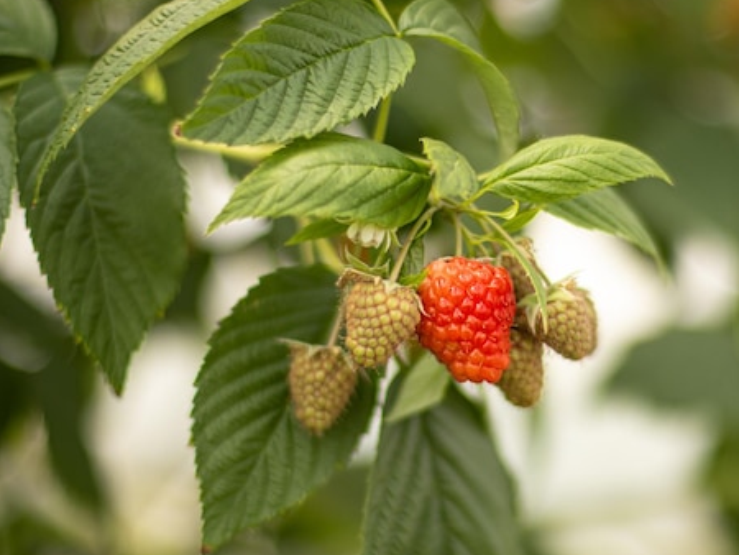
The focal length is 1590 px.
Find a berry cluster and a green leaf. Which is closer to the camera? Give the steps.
Berry cluster: pixel (450, 329), depth ~ 29.8 cm
Green leaf: pixel (104, 214), depth ~ 33.3 cm
Comparison: 29.8 < 33.3
Closer to the camera: berry cluster
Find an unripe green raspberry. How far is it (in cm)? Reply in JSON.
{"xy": [376, 317], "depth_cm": 29.4}
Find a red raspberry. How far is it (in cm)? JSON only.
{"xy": [468, 317], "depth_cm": 29.9}
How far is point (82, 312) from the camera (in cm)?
32.5
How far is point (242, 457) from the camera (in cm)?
32.4
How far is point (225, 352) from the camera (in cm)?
33.0
